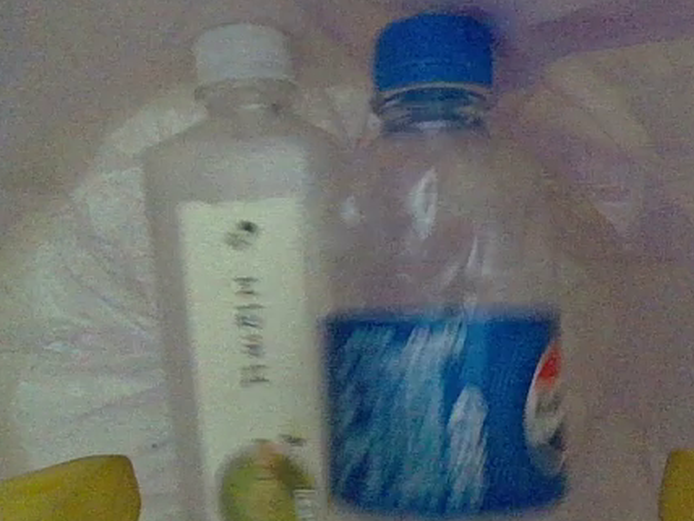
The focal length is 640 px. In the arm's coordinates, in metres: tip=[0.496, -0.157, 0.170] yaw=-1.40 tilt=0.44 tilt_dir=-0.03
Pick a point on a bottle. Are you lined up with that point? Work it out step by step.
Bottle: at (237, 202)
Where the gripper would land: (360, 338)
Gap right in the image ~ -0.035 m
Gap up in the image ~ 0.048 m
Image right, in the arm's axes = (cos(yaw), sin(yaw)) = (cos(-1.40), sin(-1.40)) = (0.170, -0.985)
Image up, in the arm's axes = (-sin(yaw), cos(yaw)) = (0.985, 0.170)
Move = gap right * image right + gap up * image up = -0.035 * (0.170, -0.985) + 0.048 * (0.985, 0.170) = (0.041, 0.043) m
Target = tip + move = (0.496, -0.157) + (0.041, 0.043) = (0.537, -0.114) m
Length of the move = sqrt(0.041**2 + 0.043**2) = 0.059 m
Lined up (within 0.02 m)? 0.059 >= 0.02, so no
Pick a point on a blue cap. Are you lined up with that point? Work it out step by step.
Blue cap: at (424, 47)
Where the gripper would land: (360, 338)
Gap right in the image ~ 0.012 m
Gap up in the image ~ 0.081 m
Image right, in the arm's axes = (cos(yaw), sin(yaw)) = (cos(-1.40), sin(-1.40)) = (0.170, -0.985)
Image up, in the arm's axes = (-sin(yaw), cos(yaw)) = (0.985, 0.170)
Move = gap right * image right + gap up * image up = 0.012 * (0.170, -0.985) + 0.081 * (0.985, 0.170) = (0.082, 0.002) m
Target = tip + move = (0.496, -0.157) + (0.082, 0.002) = (0.578, -0.155) m
Length of the move = sqrt(0.082**2 + 0.002**2) = 0.082 m
Lined up (within 0.02 m)? 0.082 >= 0.02, so no
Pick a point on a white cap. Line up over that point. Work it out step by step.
White cap: at (244, 51)
Where the gripper would land: (360, 338)
Gap right in the image ~ -0.034 m
Gap up in the image ~ 0.090 m
Image right, in the arm's axes = (cos(yaw), sin(yaw)) = (cos(-1.40), sin(-1.40)) = (0.170, -0.985)
Image up, in the arm's axes = (-sin(yaw), cos(yaw)) = (0.985, 0.170)
Move = gap right * image right + gap up * image up = -0.034 * (0.170, -0.985) + 0.090 * (0.985, 0.170) = (0.083, 0.049) m
Target = tip + move = (0.496, -0.157) + (0.083, 0.049) = (0.579, -0.108) m
Length of the move = sqrt(0.083**2 + 0.049**2) = 0.096 m
Lined up already (within 0.02 m)? 0.096 >= 0.02, so no
